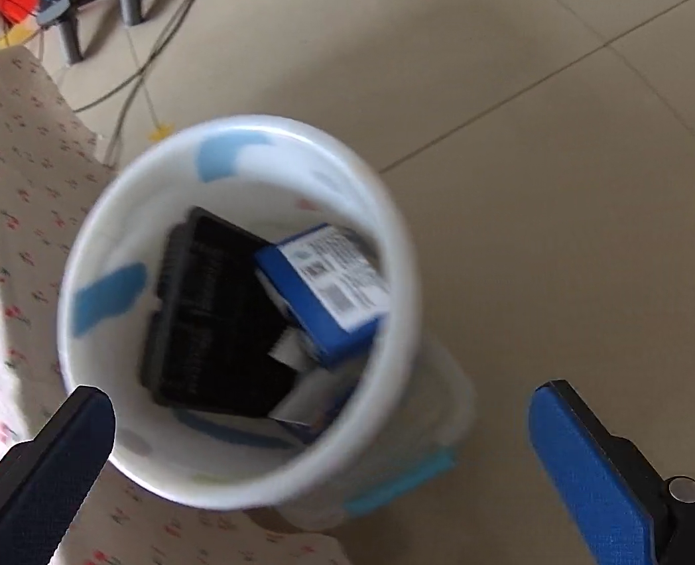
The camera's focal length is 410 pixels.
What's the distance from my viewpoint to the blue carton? 288 millimetres.
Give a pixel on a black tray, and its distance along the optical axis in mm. (211, 315), 265 millimetres
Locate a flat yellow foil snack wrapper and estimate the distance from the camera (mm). Flat yellow foil snack wrapper not visible.
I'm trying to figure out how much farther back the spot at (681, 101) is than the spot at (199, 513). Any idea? 183 millimetres.
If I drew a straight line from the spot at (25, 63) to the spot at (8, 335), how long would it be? 319 millimetres.
